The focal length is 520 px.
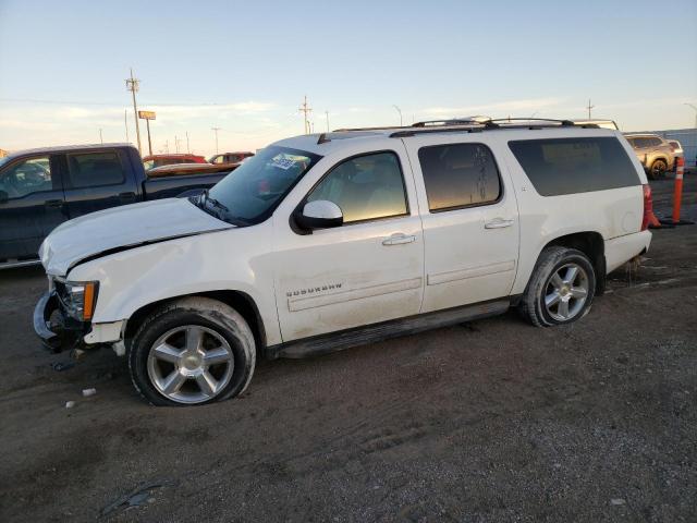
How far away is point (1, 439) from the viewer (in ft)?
10.5

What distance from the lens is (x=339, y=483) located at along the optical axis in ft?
8.96

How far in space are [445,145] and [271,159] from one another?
4.75 ft

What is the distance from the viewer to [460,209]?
4148 mm

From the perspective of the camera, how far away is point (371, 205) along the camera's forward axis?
152 inches

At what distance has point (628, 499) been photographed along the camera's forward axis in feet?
8.34

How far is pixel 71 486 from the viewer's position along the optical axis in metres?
2.77

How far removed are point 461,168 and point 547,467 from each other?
92.7 inches

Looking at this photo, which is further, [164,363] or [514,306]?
[514,306]

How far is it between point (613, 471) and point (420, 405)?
1189mm

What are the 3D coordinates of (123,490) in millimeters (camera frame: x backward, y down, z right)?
(-2723, 1202, -1179)

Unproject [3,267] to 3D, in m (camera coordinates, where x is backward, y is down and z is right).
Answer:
(-6.98, 0.08, -4.63)

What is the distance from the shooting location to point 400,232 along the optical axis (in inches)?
153

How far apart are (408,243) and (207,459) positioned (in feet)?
6.62

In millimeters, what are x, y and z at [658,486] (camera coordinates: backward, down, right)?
(-2629, 1139, 1569)

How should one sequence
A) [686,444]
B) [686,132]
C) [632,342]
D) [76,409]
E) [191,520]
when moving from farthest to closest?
[686,132] → [632,342] → [76,409] → [686,444] → [191,520]

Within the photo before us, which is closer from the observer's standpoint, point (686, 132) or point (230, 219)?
point (230, 219)

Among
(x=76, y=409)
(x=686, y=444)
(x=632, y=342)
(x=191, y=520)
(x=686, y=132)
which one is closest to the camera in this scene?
(x=191, y=520)

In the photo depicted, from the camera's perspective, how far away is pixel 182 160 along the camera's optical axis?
16812 millimetres

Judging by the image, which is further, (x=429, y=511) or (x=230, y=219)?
(x=230, y=219)

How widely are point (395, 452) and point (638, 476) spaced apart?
1.27 metres

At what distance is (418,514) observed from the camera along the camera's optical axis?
8.16 feet

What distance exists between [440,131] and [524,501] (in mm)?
2897
